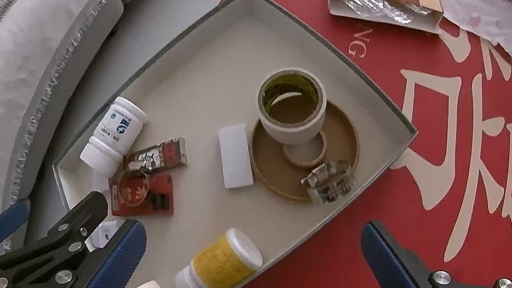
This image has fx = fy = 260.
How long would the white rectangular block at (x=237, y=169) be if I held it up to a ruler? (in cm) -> Roughly 5 centimetres at its longest.
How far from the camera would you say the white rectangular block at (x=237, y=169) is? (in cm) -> That's 20 centimetres.
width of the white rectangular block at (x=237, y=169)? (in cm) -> Best guess: 2 centimetres.
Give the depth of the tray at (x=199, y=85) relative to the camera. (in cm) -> Somewhere near 24 centimetres.
